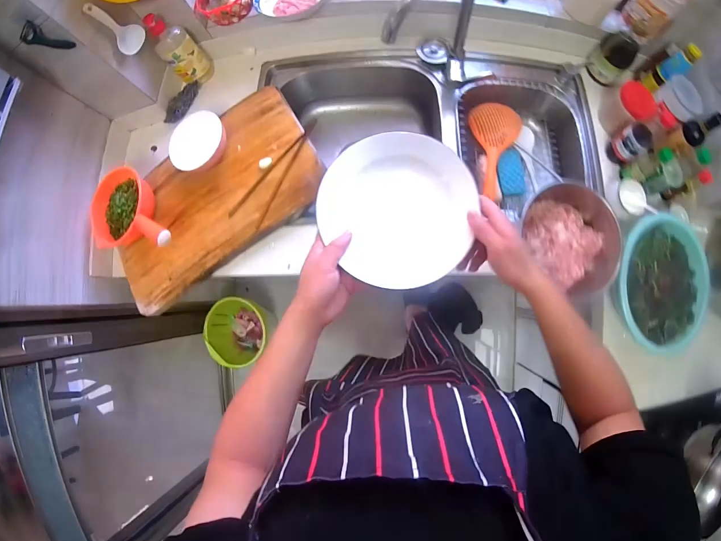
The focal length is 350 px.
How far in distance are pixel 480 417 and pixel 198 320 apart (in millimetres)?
1244

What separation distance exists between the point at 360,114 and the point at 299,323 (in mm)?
658

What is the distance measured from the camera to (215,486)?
291 millimetres

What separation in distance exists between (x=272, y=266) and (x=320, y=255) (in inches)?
12.65

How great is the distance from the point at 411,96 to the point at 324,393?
711 millimetres

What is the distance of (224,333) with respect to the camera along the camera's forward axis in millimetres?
1306

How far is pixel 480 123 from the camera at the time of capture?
737 mm

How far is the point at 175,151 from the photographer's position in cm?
63.6

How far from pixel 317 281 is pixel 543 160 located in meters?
0.70

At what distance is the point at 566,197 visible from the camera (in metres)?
0.64

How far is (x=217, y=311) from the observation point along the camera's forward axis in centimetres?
129.7

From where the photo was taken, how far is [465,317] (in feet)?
4.56

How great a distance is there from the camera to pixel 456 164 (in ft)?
1.38

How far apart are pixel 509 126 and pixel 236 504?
2.817ft

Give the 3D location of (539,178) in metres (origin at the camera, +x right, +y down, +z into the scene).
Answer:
(0.443, -0.236, 0.776)

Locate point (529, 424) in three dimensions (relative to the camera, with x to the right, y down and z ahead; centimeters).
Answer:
(14.0, 13.0, 24.9)

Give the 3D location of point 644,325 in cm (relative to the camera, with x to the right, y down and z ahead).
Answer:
(56.5, 10.6, 52.8)

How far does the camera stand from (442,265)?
417 millimetres
